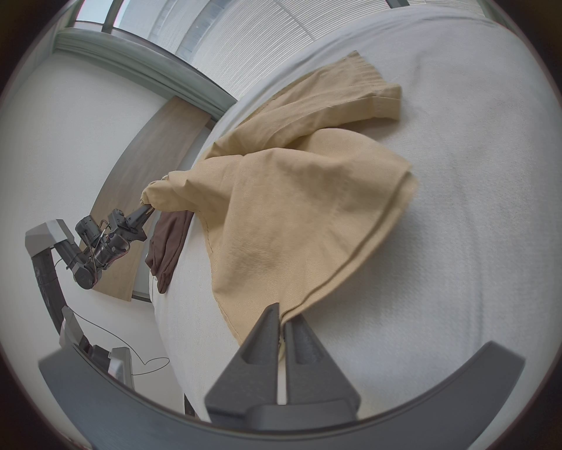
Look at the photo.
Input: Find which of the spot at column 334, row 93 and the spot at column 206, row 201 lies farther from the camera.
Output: spot at column 206, row 201
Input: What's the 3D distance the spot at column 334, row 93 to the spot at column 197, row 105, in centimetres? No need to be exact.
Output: 145
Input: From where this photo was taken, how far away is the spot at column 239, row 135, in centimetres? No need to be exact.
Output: 15
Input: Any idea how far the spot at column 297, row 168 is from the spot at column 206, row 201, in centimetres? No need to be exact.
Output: 15
